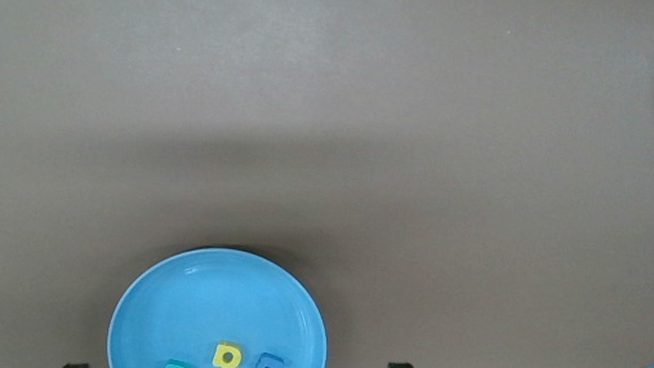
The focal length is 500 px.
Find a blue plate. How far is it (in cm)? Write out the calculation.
Position in the image: (218, 333)
Endpoints: (107, 347), (325, 347)
Apparent size = 325 - 107 = 218 px
True size ≈ 19.7 cm
Distance from the camera = focal length * true size / apparent size = 500 * 19.7 / 218 = 45.2 cm
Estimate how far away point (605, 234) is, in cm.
46.8
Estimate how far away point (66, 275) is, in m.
0.459
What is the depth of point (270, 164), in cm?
44.5
